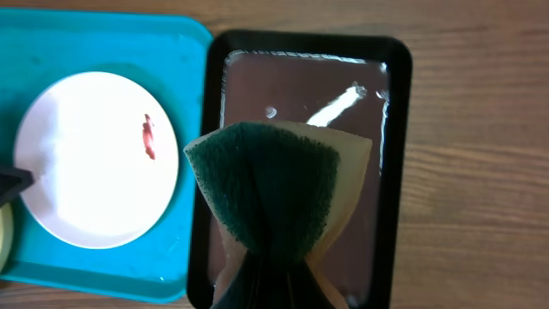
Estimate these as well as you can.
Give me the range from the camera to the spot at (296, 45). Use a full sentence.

The camera sees the spot at (296, 45) at a depth of 275 mm.

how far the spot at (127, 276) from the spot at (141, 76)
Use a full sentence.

Going straight from the spot at (127, 276) to the spot at (141, 76) covers 222 mm.

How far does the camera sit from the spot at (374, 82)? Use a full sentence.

The distance between the camera and the spot at (374, 82) comes out to 284 mm.

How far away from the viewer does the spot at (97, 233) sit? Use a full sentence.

Along the camera's viewing axis, the spot at (97, 233) is 308 mm out.

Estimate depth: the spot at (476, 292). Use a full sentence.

From the viewpoint of this photo, the spot at (476, 292) is 279 mm away.

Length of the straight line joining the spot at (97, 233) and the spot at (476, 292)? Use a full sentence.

The distance of the spot at (97, 233) from the spot at (476, 292) is about 401 mm.

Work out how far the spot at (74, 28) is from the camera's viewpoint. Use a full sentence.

The spot at (74, 28) appears at a camera distance of 314 mm.

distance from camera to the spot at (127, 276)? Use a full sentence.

As far as I can tell, the spot at (127, 276) is 310 mm from the camera.

